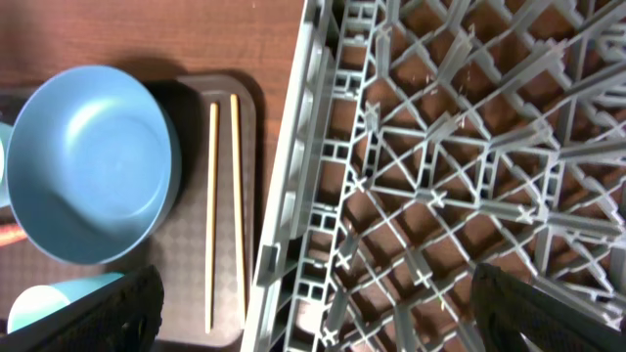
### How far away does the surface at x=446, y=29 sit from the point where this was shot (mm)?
Roughly 288mm

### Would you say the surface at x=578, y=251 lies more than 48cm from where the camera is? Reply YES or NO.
NO

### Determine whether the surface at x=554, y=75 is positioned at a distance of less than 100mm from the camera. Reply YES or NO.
NO

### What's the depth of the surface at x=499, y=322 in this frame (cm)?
Roughly 8.2cm

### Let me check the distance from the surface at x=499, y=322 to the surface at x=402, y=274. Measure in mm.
Roughly 222mm

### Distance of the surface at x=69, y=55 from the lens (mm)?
Roughly 388mm

